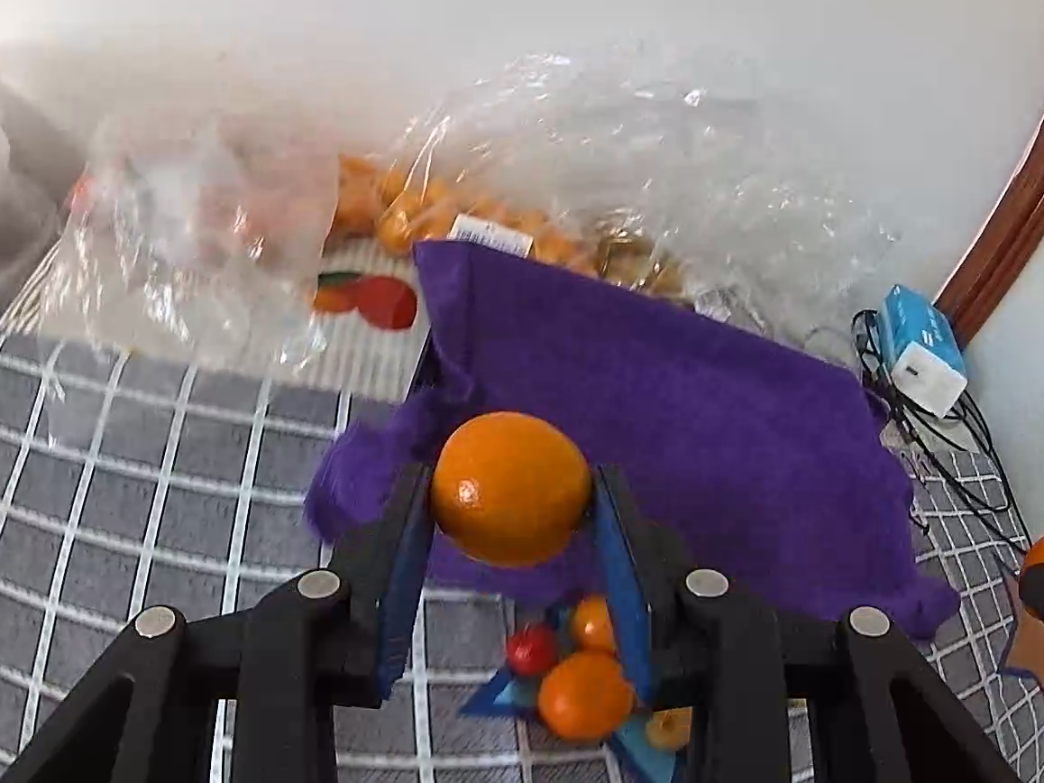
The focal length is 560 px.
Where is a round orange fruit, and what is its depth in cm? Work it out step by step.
Location: (511, 483)
Opposite edges: (440, 455), (577, 524)
Span in pixels = sqrt((577 - 440)^2 + (524 - 455)^2) = 153 px
Physical span ≈ 3.2 cm
Distance = focal length * physical span / span in pixels = 560 * 3.2 / 153 = 11.7 cm
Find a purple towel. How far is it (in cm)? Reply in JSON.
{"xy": [742, 442], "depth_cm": 34.7}
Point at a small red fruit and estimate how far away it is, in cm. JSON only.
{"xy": [531, 649], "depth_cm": 20.4}
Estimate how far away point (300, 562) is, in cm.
21.5
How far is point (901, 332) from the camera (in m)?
0.480
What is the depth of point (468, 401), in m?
0.290
